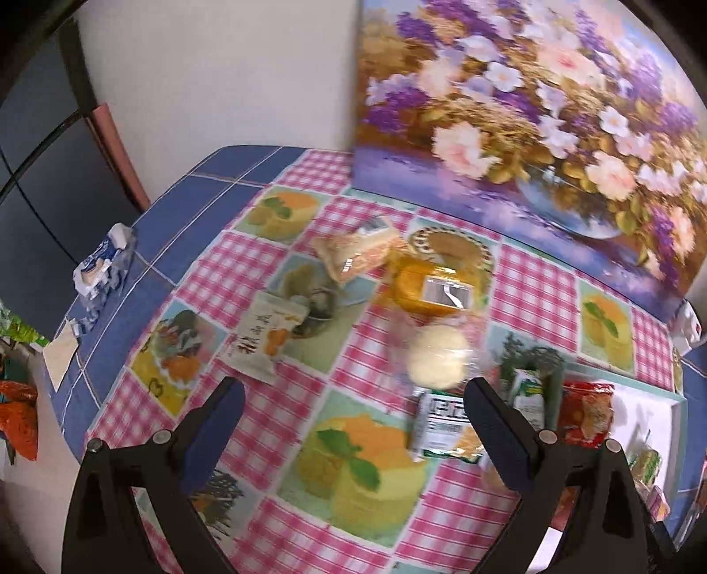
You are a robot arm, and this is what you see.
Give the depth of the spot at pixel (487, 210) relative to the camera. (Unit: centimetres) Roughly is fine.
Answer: Estimated at 31cm.
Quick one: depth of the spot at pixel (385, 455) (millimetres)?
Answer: I'd estimate 202mm.
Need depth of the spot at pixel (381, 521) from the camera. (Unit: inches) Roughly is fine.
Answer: It's 7in away.
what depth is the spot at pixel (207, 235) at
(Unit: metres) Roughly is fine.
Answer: 0.37m from the camera.
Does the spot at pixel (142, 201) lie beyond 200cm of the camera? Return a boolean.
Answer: False
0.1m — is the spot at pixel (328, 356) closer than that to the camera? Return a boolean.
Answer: False
